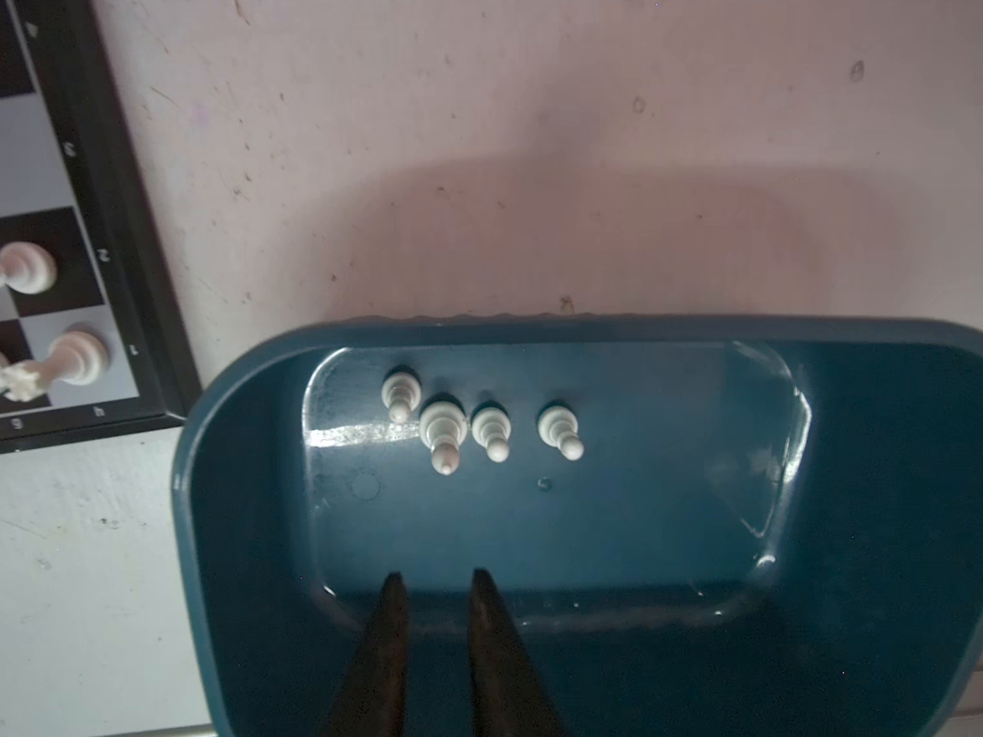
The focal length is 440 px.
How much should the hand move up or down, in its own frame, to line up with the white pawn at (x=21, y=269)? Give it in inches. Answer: up by 1.8 inches
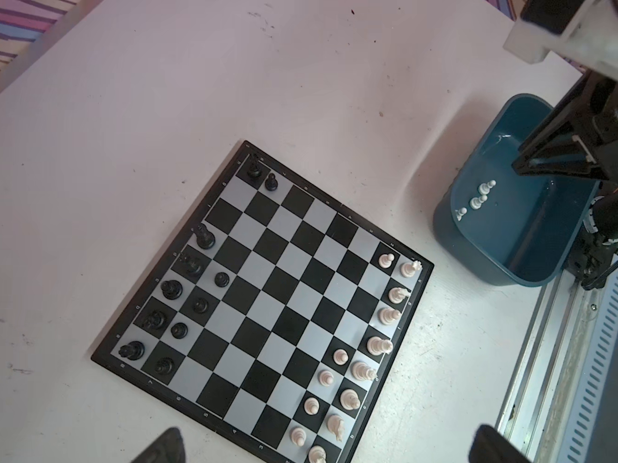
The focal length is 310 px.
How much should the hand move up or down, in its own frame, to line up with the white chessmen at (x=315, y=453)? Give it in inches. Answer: down by 8.6 inches
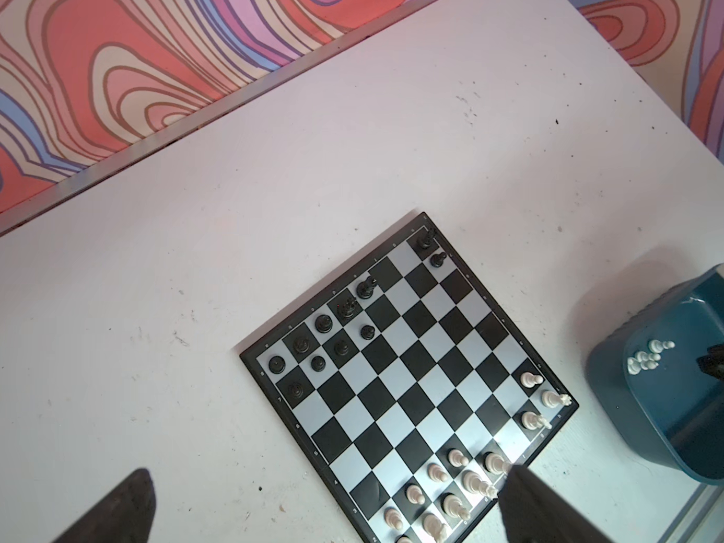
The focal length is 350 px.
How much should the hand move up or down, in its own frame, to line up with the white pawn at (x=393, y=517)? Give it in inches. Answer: down by 10.0 inches
